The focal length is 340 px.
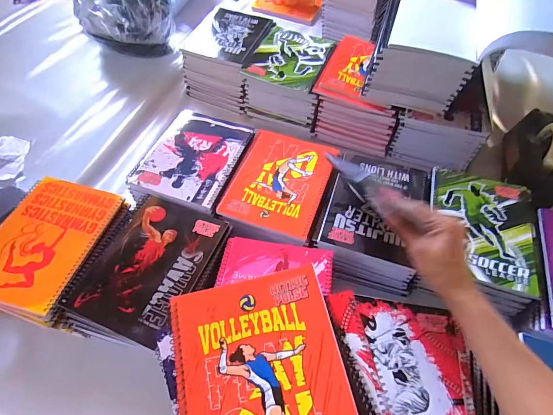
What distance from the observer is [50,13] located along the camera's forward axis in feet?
3.279

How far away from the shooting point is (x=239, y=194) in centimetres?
54.6

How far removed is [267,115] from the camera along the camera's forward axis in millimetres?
735

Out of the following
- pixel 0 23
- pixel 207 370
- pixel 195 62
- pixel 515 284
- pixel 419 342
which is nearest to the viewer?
pixel 207 370

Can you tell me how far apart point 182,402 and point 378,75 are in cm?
57.6

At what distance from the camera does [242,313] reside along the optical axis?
328 millimetres

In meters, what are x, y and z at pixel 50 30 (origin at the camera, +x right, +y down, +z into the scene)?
(-0.682, -0.534, 1.011)

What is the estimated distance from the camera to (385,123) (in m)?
0.662

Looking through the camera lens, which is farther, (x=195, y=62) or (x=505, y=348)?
(x=195, y=62)

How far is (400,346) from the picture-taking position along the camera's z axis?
1.371 ft

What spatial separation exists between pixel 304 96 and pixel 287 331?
1.615 ft

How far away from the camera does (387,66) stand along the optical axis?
58.7cm

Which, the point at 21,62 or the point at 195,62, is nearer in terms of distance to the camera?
the point at 195,62

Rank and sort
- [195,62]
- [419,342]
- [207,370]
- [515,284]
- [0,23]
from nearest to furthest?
[207,370] < [419,342] < [515,284] < [195,62] < [0,23]

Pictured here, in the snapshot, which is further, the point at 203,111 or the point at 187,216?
the point at 203,111

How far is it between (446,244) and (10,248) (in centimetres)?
57.0

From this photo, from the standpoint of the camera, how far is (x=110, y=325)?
42.7cm

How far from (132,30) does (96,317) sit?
0.578 meters

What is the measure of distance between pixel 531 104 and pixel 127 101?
0.953 meters

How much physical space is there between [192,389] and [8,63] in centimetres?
113.7

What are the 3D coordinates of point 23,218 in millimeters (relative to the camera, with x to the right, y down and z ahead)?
(-380, 17, 505)

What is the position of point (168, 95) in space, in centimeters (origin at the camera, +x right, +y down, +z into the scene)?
(-25.7, -26.7, 80.2)

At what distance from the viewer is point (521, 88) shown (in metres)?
0.817
